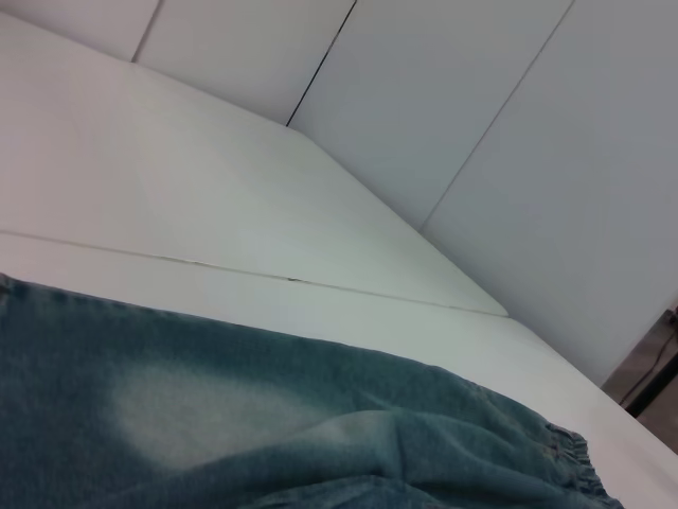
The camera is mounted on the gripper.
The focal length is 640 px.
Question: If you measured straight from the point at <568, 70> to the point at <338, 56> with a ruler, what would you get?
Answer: 46.0 cm

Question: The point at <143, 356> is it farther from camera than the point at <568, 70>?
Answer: no

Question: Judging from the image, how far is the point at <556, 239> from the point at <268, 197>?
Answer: 44.8 cm

